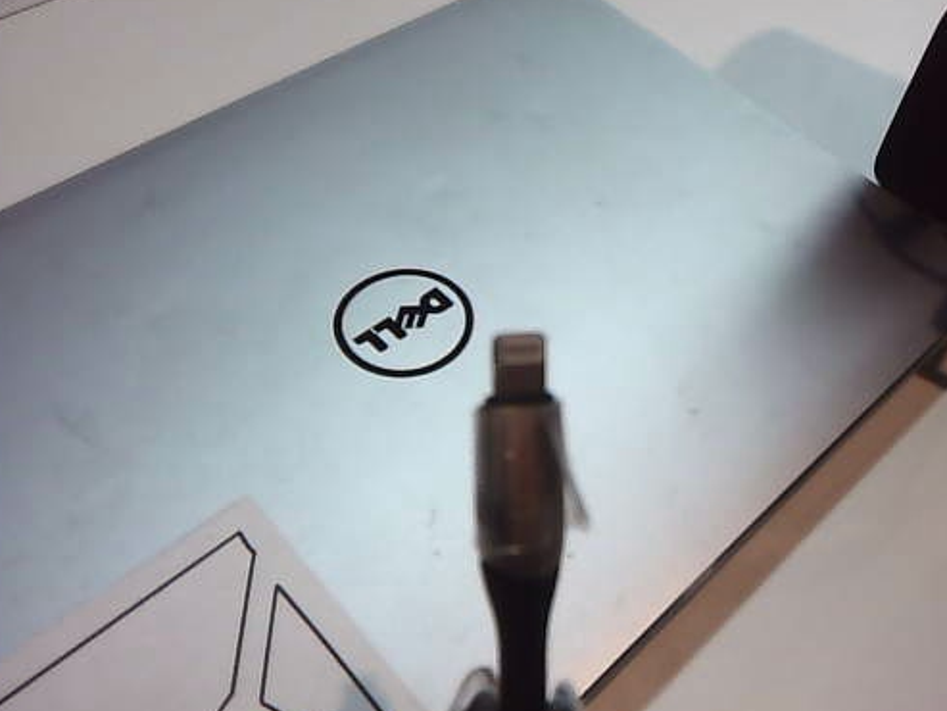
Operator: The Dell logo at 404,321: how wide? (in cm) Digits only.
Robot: 3.9
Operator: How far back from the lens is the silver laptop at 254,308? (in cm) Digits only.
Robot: 25.5
